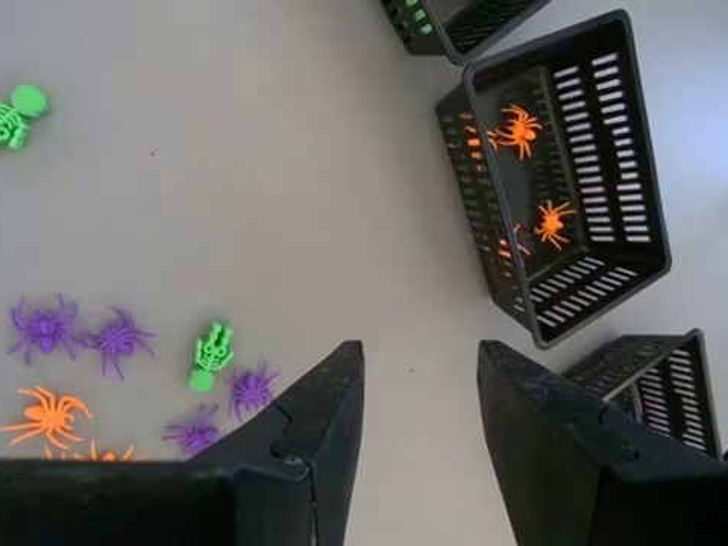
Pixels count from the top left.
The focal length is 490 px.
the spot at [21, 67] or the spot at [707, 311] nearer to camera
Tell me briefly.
The spot at [21, 67] is closest.
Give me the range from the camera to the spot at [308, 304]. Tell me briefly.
Depth: 10.8 inches.
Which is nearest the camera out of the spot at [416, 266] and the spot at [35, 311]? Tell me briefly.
The spot at [35, 311] is in front.
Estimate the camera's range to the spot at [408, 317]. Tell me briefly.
About 11.9 inches from the camera.
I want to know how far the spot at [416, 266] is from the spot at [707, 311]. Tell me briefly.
I get 11.6 inches.
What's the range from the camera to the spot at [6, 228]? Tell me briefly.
The spot at [6, 228] sits about 8.3 inches away.
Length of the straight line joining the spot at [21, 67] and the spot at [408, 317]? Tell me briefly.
Around 9.0 inches.
